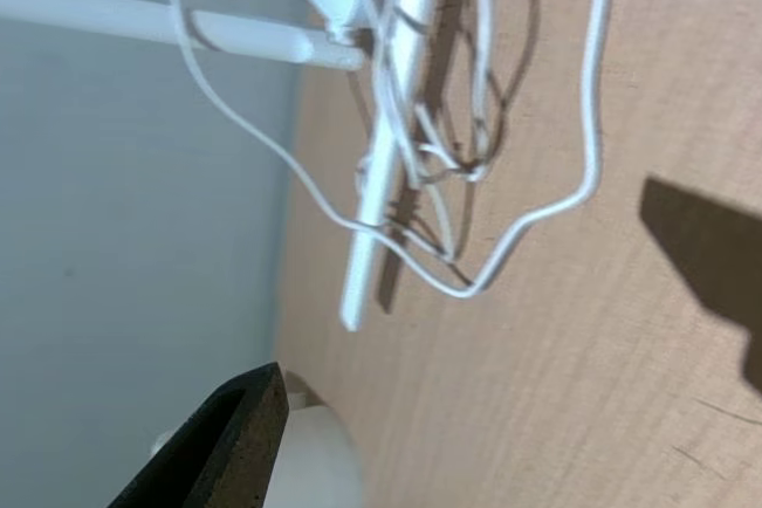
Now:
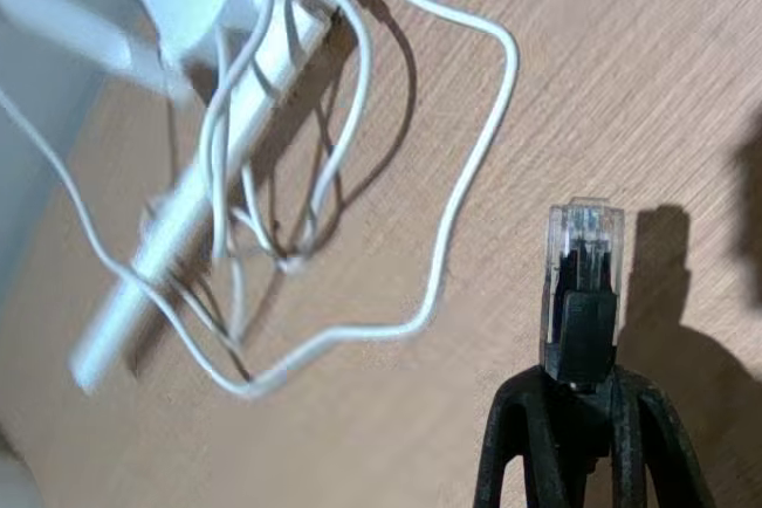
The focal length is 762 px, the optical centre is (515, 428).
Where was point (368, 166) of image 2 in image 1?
[513, 62]
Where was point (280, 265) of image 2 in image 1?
[468, 178]
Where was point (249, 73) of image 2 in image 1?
[398, 19]
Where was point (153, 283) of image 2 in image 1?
[377, 227]
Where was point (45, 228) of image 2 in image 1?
[291, 214]
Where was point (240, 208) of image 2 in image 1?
[425, 143]
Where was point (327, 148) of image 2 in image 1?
[476, 58]
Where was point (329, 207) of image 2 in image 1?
[492, 111]
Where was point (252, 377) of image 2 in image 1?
[472, 280]
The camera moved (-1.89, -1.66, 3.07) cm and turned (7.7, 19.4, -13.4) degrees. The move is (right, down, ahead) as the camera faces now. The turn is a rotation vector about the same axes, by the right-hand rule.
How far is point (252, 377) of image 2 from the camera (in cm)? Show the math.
Match in image 1: (472, 280)
Lens distortion: small
Corrected for the turn = (472, 280) rotated by (-7.7, -19.4, 13.4) degrees = (230, 340)
Shift in y = 340 - 377 = -37 px
Pixels from centre = 340 - 428 = -88 px
Depth = (focal length * move down - pixels from centre * move ahead) / shift = (762 * (-1.66) - (-88) * 3.07) / (-37) = (-1264.92 - (-270.16)) / (-37) = -994.76 / (-37) = 26.9 cm
